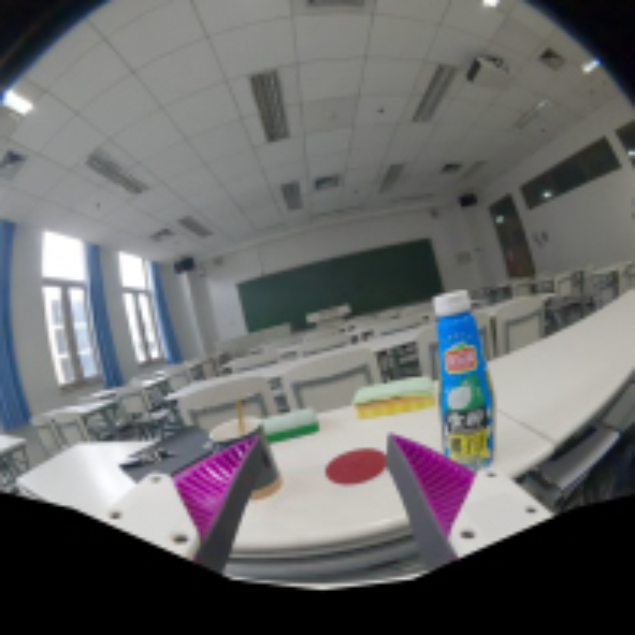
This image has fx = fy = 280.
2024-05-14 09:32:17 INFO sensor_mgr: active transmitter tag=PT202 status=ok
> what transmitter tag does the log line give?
PT202
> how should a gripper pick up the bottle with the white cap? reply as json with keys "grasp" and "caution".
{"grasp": "close the jaws around the sides of the body, keeping it upright", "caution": "squeeze gently and don't knock it over"}
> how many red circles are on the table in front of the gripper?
just one
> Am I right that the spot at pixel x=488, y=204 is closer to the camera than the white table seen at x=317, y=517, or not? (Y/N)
N
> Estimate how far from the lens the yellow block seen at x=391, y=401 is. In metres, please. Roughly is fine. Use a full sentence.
The distance between the camera and the yellow block seen at x=391, y=401 comes out to 0.5 meters.
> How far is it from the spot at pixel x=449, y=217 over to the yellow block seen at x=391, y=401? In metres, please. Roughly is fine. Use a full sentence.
The estimated distance from the yellow block seen at x=391, y=401 to the spot at pixel x=449, y=217 is 6.7 meters.
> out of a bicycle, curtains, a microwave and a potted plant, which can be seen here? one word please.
curtains
